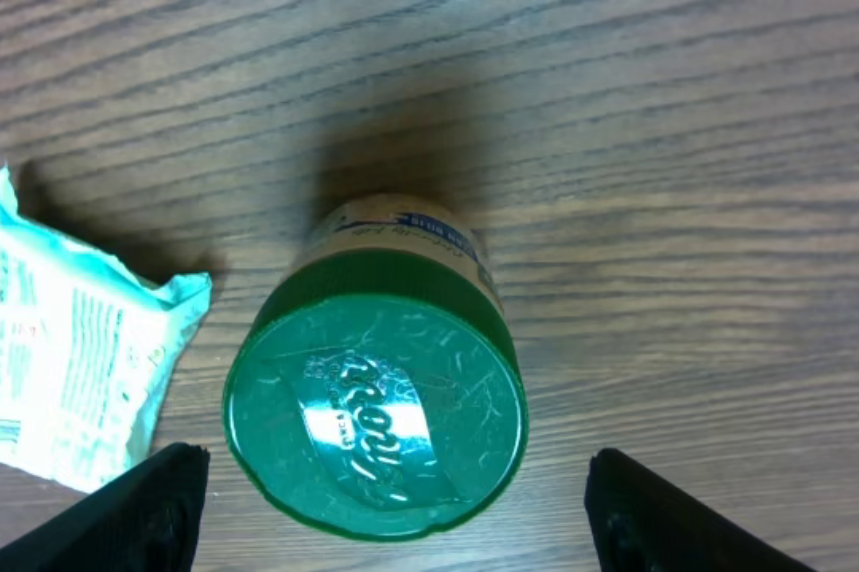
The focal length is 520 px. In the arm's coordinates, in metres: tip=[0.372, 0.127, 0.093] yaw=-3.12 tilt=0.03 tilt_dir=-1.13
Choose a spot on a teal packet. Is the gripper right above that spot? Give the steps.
Teal packet: pixel (81, 331)
Spot straight below the gripper: (397, 439)
Offset right in the picture ≈ -0.106 m
Offset up in the picture ≈ -0.012 m (measured in the arm's xy plane; from this camera angle, the point appears above the landing spot)
Picture right, in the arm's axes = (cos(yaw), sin(yaw)) = (cos(-3.12), sin(-3.12)) = (-1.000, -0.022)
Picture up, in the arm's axes = (-sin(yaw), cos(yaw)) = (0.022, -1.000)
Move = offset right × picture right + offset up × picture up = -0.106 × (-1.000, -0.022) + (-0.012) × (0.022, -1.000) = (0.106, 0.014) m
Target = tip + move = (0.372, 0.127) + (0.106, 0.014) = (0.478, 0.141) m
Length of the move = √(0.106² + 0.014²) = 0.107 m
Lined up (within 0.02 m)? 0.107 ≥ 0.02, so no
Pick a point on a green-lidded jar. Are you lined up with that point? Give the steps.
Green-lidded jar: pixel (376, 402)
Spot straight below the gripper: (397, 439)
Offset right in the picture ≈ -0.005 m
Offset up in the picture ≈ 0.007 m
Picture right, in the arm's axes = (cos(yaw), sin(yaw)) = (cos(-3.12), sin(-3.12)) = (-1.000, -0.022)
Picture up, in the arm's axes = (-sin(yaw), cos(yaw)) = (0.022, -1.000)
Move = offset right × picture right + offset up × picture up = -0.005 × (-1.000, -0.022) + 0.007 × (0.022, -1.000) = (0.005, -0.007) m
Target = tip + move = (0.372, 0.127) + (0.005, -0.007) = (0.377, 0.120) m
Length of the move = √(0.005² + (-0.007)²) = 0.009 m
Lined up (within 0.02 m)? 0.009 < 0.02, so yes
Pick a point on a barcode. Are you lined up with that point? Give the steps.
Barcode: pixel (0, 428)
Spot straight below the gripper: (397, 439)
Offset right in the picture ≈ -0.154 m
Offset up in the picture ≈ -0.059 m (measured in the arm's xy plane; from this camera angle, the point appears above the landing spot)
Picture right, in the arm's axes = (cos(yaw), sin(yaw)) = (cos(-3.12), sin(-3.12)) = (-1.000, -0.022)
Picture up, in the arm's axes = (-sin(yaw), cos(yaw)) = (0.022, -1.000)
Move = offset right × picture right + offset up × picture up = -0.154 × (-1.000, -0.022) + (-0.059) × (0.022, -1.000) = (0.153, 0.062) m
Target = tip + move = (0.372, 0.127) + (0.153, 0.062) = (0.525, 0.189) m
Length of the move = √(0.153² + 0.062²) = 0.165 m
Lined up (within 0.02 m)? 0.165 ≥ 0.02, so no
